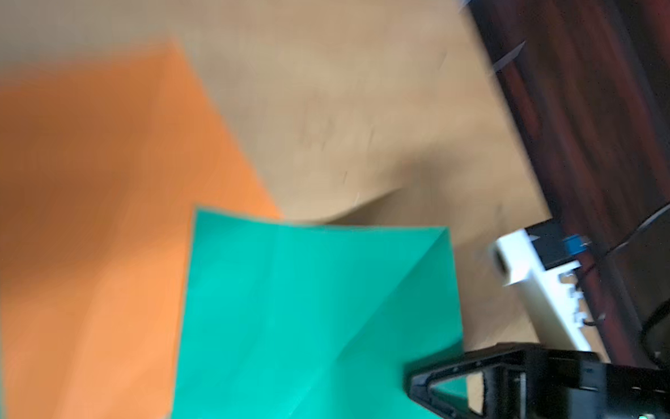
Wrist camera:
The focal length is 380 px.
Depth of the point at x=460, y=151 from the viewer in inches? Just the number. 17.4
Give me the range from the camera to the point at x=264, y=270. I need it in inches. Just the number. 10.2
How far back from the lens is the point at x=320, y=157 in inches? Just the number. 12.6
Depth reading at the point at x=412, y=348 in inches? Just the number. 10.5
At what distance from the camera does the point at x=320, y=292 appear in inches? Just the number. 10.9
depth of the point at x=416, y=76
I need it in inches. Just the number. 17.1
